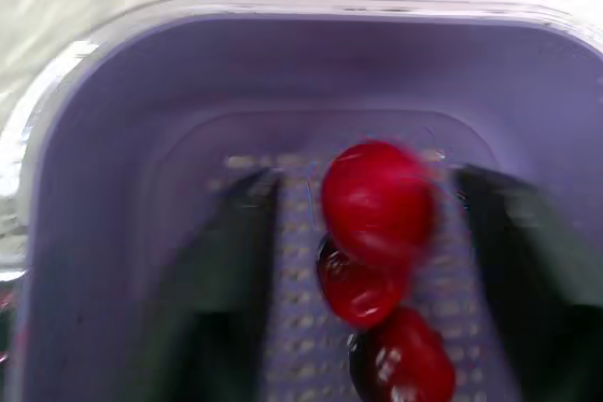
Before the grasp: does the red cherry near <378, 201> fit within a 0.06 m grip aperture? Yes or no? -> Yes.
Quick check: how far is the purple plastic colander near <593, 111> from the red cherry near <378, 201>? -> 0.077 m.
